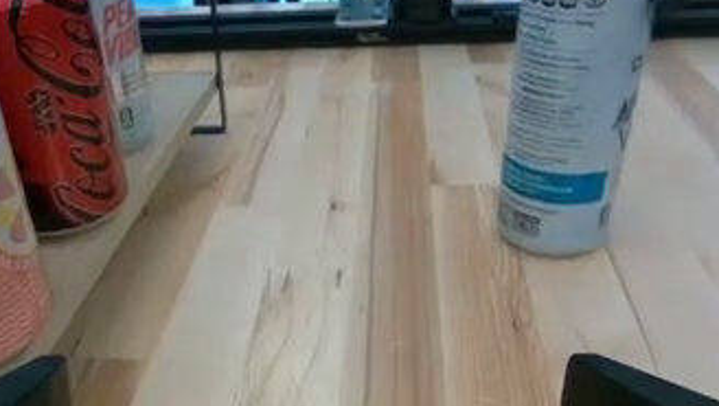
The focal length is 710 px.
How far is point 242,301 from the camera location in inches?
14.49

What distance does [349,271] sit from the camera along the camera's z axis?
39.4 cm

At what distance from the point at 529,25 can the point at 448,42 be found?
1.285 ft

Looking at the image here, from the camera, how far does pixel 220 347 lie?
33.6 cm

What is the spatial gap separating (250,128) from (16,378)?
0.489 metres

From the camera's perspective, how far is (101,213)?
336 millimetres

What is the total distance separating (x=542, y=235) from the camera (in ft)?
1.297

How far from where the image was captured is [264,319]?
1.166ft

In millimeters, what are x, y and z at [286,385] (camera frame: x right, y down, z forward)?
(-33, 82, 314)

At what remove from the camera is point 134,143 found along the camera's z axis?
0.416 metres

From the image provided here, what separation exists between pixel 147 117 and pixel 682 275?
0.312 meters

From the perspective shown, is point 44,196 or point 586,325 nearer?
point 44,196

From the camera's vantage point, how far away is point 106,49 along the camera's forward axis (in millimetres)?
382

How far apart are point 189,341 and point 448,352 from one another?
12.4cm

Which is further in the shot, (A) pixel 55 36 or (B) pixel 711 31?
(B) pixel 711 31

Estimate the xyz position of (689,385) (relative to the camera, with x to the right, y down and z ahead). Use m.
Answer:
(0.140, 0.079, 0.322)

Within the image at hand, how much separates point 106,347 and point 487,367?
18.2 centimetres

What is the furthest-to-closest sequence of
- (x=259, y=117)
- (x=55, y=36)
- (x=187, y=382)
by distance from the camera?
(x=259, y=117) → (x=187, y=382) → (x=55, y=36)

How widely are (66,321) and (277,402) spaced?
0.318ft

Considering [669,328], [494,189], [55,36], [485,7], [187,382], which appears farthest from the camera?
[485,7]

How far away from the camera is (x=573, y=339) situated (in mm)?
347

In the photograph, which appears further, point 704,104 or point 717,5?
point 717,5

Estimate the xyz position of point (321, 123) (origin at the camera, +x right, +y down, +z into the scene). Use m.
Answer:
(-0.032, -0.062, 0.571)
